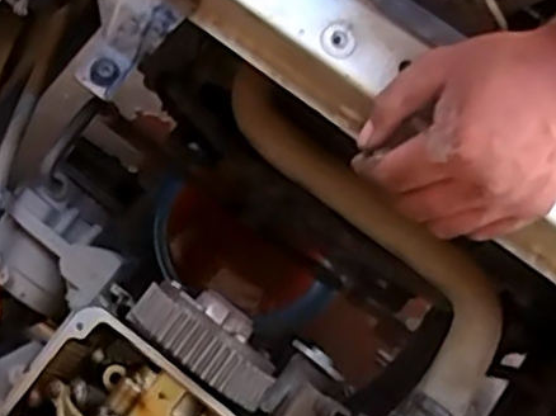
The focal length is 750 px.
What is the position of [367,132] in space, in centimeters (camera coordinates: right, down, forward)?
(5.3, -4.7, 46.7)

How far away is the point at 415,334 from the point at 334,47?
0.63 meters

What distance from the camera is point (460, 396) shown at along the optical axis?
1.902ft

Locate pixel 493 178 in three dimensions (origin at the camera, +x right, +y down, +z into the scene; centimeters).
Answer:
(11.5, -1.8, 42.7)

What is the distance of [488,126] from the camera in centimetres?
41.9

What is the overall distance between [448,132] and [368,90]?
0.241 ft

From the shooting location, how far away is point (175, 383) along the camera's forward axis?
535mm

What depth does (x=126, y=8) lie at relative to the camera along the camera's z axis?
0.51m

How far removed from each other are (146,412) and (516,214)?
10.85 inches

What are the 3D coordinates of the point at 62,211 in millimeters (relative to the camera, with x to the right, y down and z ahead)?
(-229, 3, 779)

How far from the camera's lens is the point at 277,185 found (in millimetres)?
735

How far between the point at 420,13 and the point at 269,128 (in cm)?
15.1

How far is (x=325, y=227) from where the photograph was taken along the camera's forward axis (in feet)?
2.48

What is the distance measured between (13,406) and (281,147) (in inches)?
10.64

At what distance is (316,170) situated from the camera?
578 mm

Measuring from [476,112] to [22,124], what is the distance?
50.0 cm

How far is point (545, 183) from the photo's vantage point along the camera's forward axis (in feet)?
1.45

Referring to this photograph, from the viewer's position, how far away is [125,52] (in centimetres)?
52.2
